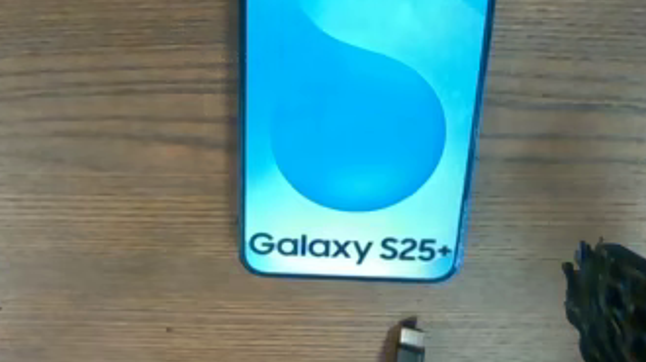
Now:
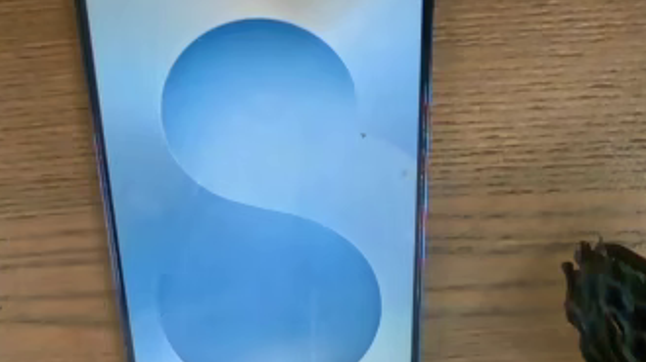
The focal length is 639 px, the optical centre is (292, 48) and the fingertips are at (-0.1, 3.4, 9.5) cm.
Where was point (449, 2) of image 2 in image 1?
out of view
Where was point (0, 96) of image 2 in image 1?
out of view
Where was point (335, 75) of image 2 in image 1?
out of view
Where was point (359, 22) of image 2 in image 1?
out of view
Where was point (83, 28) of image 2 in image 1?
out of view
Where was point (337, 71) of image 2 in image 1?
out of view
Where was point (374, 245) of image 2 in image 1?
[445, 87]
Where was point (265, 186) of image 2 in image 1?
[368, 32]
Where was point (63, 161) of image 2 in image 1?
[206, 4]
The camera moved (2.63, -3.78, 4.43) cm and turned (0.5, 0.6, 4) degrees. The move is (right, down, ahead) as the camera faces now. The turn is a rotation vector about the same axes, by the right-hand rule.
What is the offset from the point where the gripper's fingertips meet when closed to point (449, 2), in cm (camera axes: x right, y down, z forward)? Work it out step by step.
Match in image 1: out of view, so can't triangulate
Depth ~ 14.7 cm
Right of the camera = (x - centre x) * depth / focal length = (449 - 292) * 14.7 / 639 = 3.6 cm
Down from the camera = (y - centre y) * depth / focal length = (2 - 48) * 14.7 / 639 = -1.1 cm
Offset = (right, down, depth) - fingertips = (3.6, -1.1, 14.7) - (-0.1, 3.4, 9.5) = (3.7, -4.5, 5.2) cm
Between the fingers? no
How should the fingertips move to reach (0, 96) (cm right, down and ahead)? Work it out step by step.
Match in image 1: out of view, so can't triangulate
Depth ~ 15.1 cm
Right of the camera = (x - centre x) * depth / focal length = (0 - 292) * 15.1 / 639 = -6.9 cm
Down from the camera = (y - centre y) * depth / focal length = (96 - 48) * 15.1 / 639 = 1.1 cm
Offset = (right, down, depth) - fingertips = (-6.9, 1.1, 15.1) - (-0.1, 3.4, 9.5) = (-6.8, -2.3, 5.6) cm
Between the fingers? no
